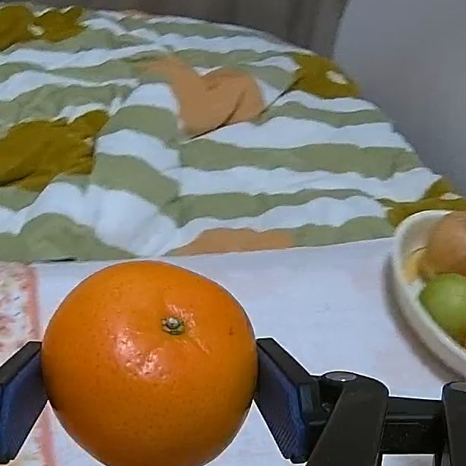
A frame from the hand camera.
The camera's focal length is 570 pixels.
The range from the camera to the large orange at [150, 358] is 4.8 inches.
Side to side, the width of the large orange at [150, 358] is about 2.1 inches.
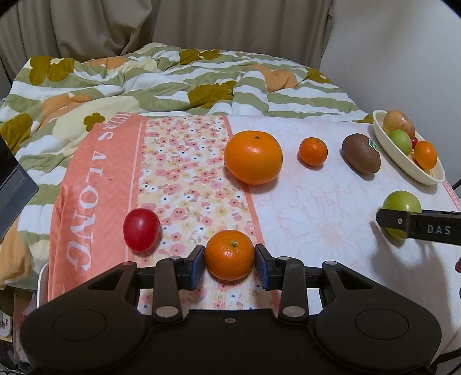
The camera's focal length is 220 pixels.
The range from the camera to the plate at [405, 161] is 10.1 inches.
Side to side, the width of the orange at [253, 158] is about 2.2 inches.
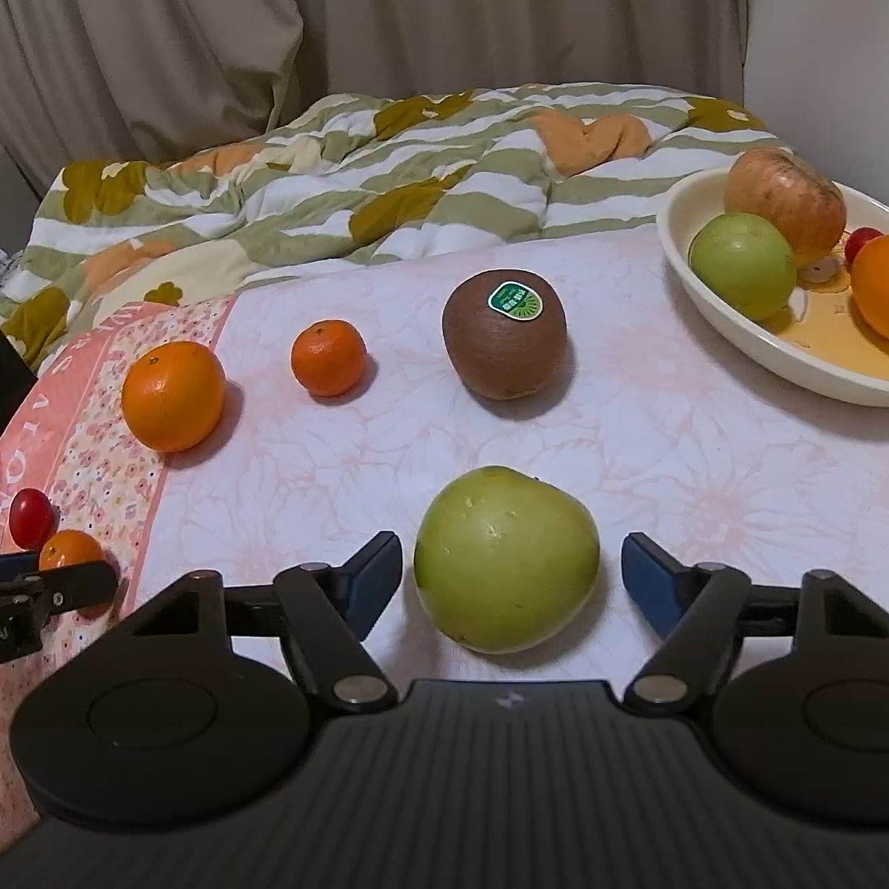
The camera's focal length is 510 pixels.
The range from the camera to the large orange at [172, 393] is 7.7 inches.
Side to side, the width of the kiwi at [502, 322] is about 2.0 inches.
